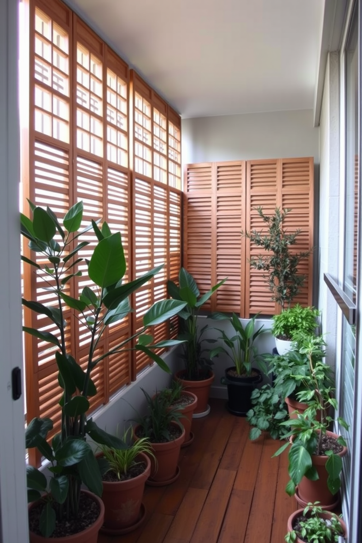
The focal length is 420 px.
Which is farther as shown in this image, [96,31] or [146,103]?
[146,103]

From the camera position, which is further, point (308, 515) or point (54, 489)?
point (308, 515)

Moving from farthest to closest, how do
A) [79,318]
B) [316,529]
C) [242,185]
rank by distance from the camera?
[242,185] → [79,318] → [316,529]

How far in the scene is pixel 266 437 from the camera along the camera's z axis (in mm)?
3242

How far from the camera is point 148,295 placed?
319 centimetres

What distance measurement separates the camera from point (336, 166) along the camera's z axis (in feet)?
8.13

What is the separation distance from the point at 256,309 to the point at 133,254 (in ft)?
5.13

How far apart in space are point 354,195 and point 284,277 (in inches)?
66.3

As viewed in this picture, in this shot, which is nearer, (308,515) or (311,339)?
(308,515)

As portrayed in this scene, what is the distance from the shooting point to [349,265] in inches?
76.2

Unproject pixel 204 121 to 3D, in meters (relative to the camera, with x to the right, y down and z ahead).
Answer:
(0.23, -1.48, 4.13)

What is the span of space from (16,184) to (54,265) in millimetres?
548

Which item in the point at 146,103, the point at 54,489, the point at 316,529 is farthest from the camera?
the point at 146,103

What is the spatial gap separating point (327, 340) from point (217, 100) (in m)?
2.26

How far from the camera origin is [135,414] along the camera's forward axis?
288 centimetres

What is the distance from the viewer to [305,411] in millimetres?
2168

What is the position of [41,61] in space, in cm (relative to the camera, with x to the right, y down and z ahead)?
(-62, -93, 184)

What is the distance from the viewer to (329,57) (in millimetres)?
2436

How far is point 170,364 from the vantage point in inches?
147

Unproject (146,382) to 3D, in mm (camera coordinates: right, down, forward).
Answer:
(-259, 825, 3098)

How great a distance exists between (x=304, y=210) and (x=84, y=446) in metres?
2.90

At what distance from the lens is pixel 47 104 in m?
1.94

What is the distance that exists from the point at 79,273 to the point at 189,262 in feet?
7.87
